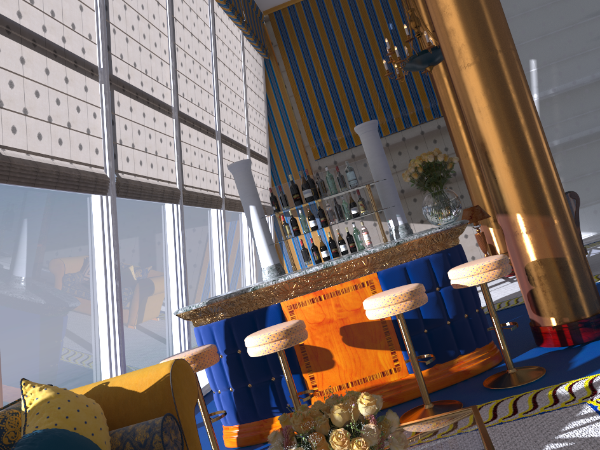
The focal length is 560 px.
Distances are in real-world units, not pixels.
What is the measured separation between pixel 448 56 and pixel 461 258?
1492mm

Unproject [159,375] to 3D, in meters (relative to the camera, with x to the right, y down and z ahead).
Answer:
(-0.69, 0.74, 2.76)

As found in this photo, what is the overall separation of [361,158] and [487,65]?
21.3ft

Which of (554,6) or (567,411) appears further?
(554,6)

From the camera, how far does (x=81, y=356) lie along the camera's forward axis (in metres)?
23.6

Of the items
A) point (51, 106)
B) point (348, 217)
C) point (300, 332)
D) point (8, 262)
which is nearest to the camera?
point (300, 332)

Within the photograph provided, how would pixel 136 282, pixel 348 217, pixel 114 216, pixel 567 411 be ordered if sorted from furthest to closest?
pixel 136 282, pixel 348 217, pixel 114 216, pixel 567 411

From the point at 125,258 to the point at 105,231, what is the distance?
22053mm

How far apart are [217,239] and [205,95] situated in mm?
1935

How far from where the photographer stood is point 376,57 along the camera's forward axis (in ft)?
33.7

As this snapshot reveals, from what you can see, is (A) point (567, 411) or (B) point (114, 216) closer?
(A) point (567, 411)

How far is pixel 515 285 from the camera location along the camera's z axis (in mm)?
7261

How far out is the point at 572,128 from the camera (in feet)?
31.7

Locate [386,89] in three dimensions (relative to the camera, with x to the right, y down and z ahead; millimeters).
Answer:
(1570, -2444, 10244)

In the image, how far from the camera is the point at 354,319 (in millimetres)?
3873

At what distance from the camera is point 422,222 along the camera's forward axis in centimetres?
1025

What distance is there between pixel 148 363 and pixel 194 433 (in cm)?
2444

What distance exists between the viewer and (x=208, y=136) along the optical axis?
7420mm

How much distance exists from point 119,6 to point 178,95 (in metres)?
1.40

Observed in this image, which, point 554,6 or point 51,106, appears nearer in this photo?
point 51,106

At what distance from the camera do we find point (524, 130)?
3.95m

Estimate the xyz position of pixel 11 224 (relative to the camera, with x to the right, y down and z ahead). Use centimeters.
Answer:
(-1177, -3, 2315)

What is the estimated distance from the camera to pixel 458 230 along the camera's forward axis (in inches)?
159
